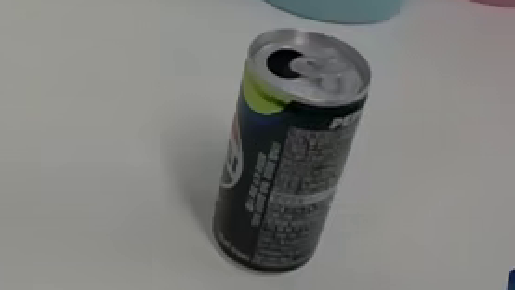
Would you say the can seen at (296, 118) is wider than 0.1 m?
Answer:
nope
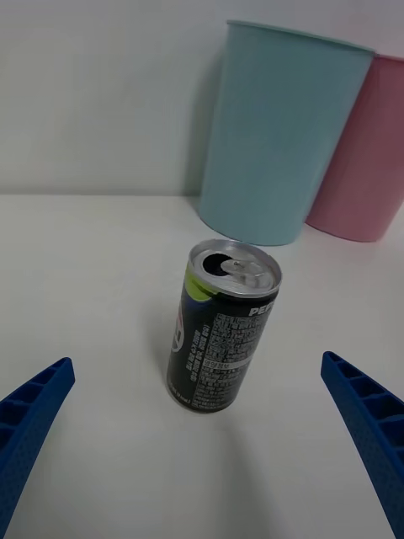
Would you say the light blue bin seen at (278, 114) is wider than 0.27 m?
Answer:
nope
